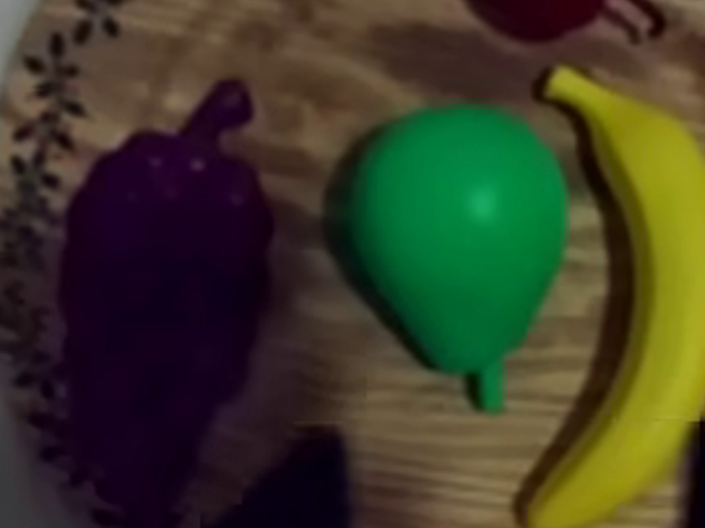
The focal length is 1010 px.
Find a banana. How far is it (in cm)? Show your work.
Position in the image: (623, 453)
Endpoints: (624, 504), (642, 101)
Size in pixels = √((642 − 624)² + (504 − 101)²) = 403 px
Physical size ≈ 13.6 cm
Depth = focal length × physical size / size in pixels = 1010 × 13.6 / 403 = 34.1 cm
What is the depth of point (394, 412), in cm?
34.3
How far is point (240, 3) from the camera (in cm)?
34.2
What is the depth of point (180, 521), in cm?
32.5
